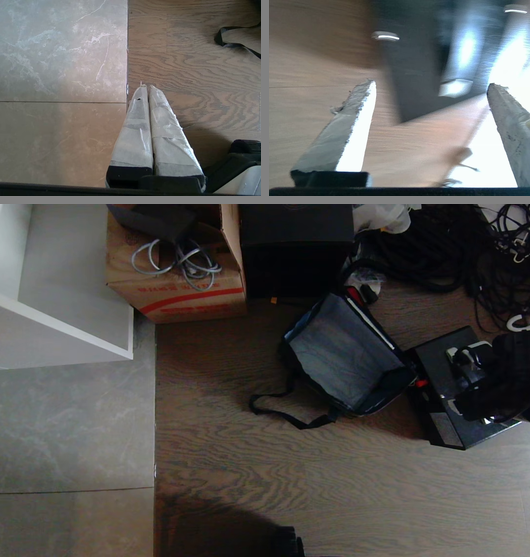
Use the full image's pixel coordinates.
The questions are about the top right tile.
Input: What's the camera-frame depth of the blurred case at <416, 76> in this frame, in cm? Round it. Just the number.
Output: 22
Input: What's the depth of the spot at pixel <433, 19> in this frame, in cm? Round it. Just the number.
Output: 18
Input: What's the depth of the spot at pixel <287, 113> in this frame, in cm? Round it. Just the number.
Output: 36
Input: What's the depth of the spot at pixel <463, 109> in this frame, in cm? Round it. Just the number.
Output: 56
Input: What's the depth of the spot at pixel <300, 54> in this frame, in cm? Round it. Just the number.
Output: 30
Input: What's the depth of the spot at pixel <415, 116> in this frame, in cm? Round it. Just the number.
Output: 26
